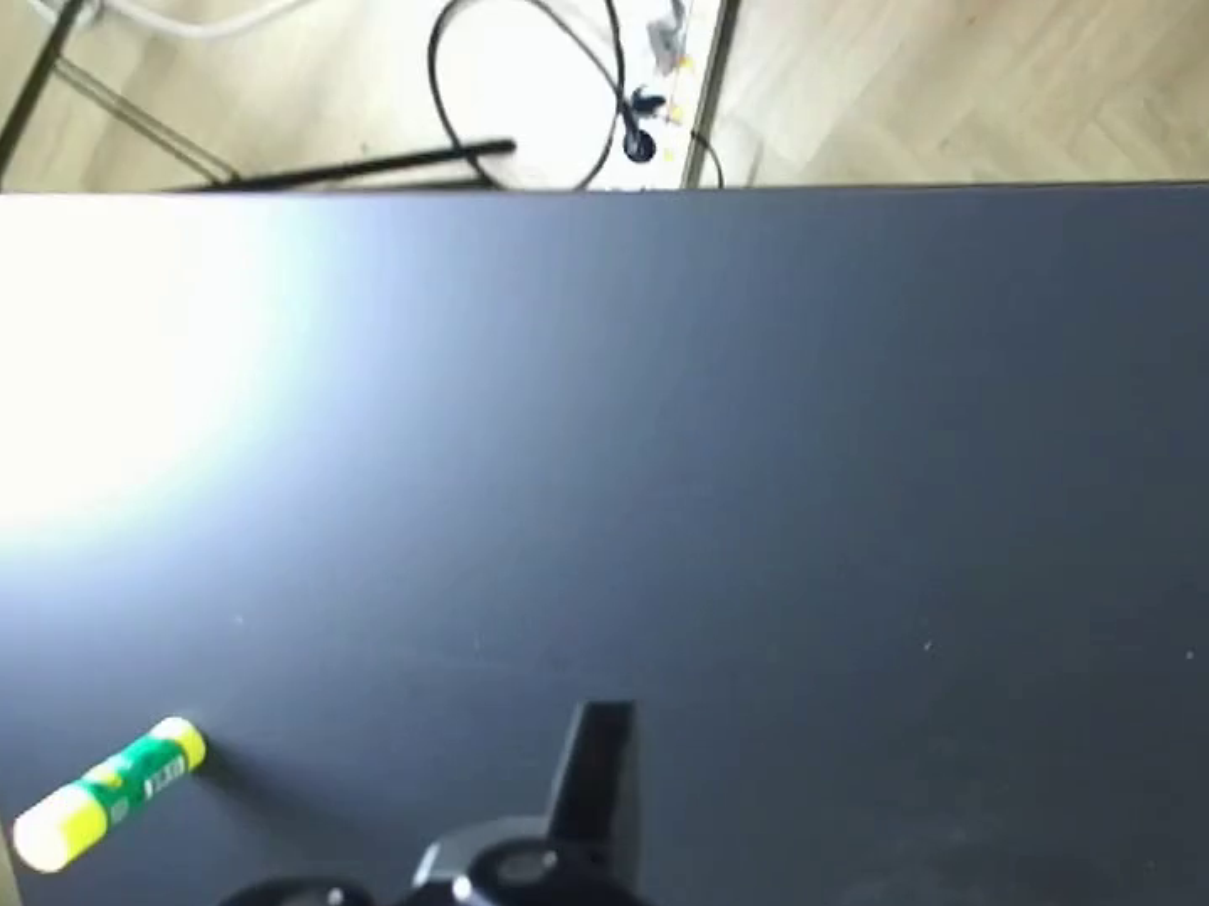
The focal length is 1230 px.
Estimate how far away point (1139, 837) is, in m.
0.61
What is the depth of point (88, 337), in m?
0.64
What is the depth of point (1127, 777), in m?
0.60
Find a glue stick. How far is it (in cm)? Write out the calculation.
Pixel: (111, 792)
Endpoints: (21, 858), (194, 728)
Apparent span = √((194 - 21)² + (858 - 728)²) = 216 px
Real span ≈ 11.5 cm
Distance from the camera = focal length × real span / apparent span = 1230 × 11.5 / 216 = 65.5 cm
